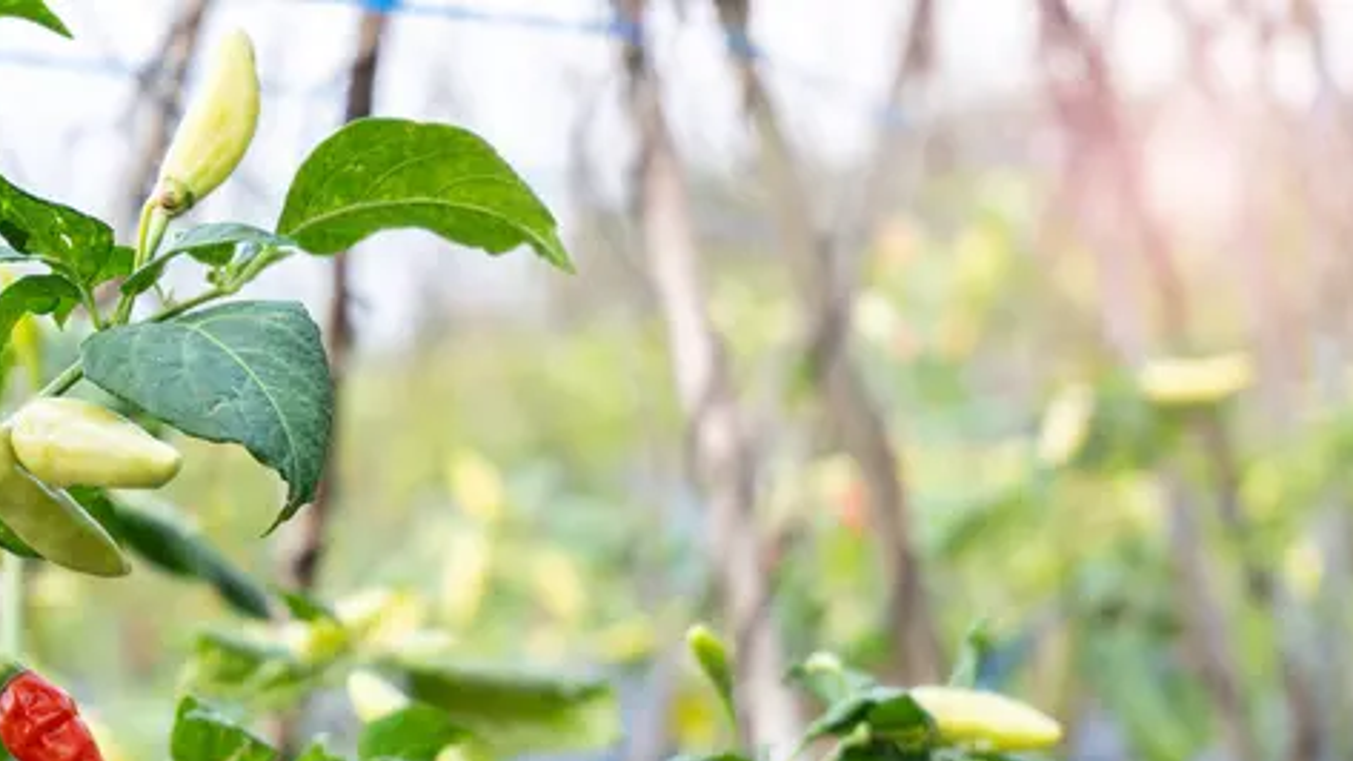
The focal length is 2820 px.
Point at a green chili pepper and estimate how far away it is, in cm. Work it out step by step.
Pixel: (90, 447)
Edges: (12, 427), (178, 467)
Span in the image = sqrt((178 - 12)**2 + (467 - 427)**2) = 171 px
Real span ~ 2.5 cm
Distance = focal length * real span / span in the image = 2820 * 2.5 / 171 = 41.2 cm
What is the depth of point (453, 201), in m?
0.47
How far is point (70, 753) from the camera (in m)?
0.45
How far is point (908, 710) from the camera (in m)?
0.55
